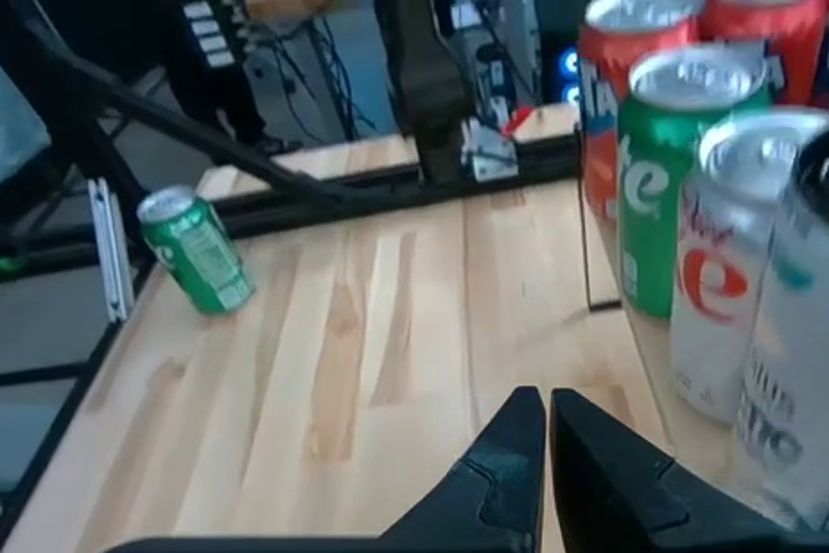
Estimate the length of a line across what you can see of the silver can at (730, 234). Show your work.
True span ~ 11.8 cm
Opposite edges: (680, 388), (771, 110)
Span in the image = sqrt((771 - 680)**2 + (388 - 110)**2) = 293 px
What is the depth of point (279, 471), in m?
0.459
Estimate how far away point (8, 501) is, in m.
0.475
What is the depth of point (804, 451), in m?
0.156
